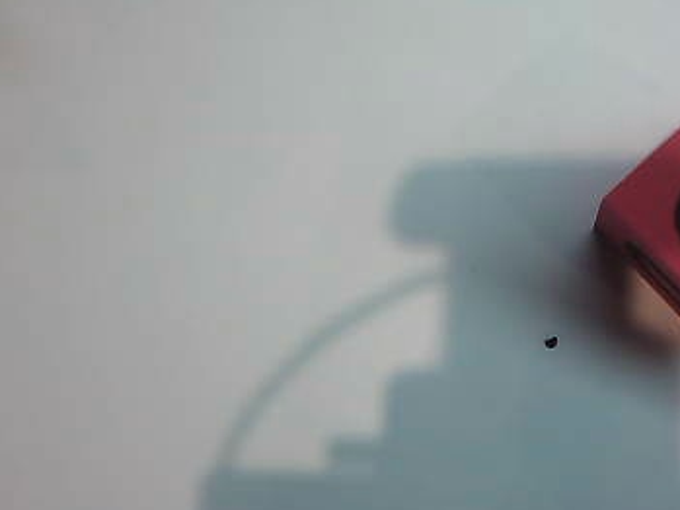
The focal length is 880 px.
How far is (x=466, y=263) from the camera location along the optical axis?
27.4 cm

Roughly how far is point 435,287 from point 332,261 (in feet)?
0.112

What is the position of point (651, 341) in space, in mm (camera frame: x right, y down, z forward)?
(93, 26, 258)

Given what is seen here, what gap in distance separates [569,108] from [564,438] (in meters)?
0.102

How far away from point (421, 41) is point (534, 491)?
0.479ft

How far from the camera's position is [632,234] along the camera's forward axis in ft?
0.724

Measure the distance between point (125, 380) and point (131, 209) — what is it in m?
0.056

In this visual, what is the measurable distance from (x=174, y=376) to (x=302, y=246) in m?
0.058

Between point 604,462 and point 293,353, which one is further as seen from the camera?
point 293,353

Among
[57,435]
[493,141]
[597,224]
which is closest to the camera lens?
[597,224]

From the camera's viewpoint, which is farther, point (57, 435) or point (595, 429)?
point (57, 435)

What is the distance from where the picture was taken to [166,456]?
0.289m

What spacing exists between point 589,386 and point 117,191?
165mm

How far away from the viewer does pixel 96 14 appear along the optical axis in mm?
314

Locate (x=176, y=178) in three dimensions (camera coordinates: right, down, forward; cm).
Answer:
(-5.3, -2.5, 30.0)

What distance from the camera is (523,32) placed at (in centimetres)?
27.9

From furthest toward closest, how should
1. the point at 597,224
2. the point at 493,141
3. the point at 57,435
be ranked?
the point at 57,435 → the point at 493,141 → the point at 597,224

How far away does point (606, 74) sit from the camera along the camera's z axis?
27.1 centimetres

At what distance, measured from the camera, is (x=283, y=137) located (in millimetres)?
293

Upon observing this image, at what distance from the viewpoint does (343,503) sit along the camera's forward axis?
10.78 inches

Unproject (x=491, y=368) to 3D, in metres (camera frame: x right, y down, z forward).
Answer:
(0.046, 0.035, 0.268)

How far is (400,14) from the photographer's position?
28.9 cm
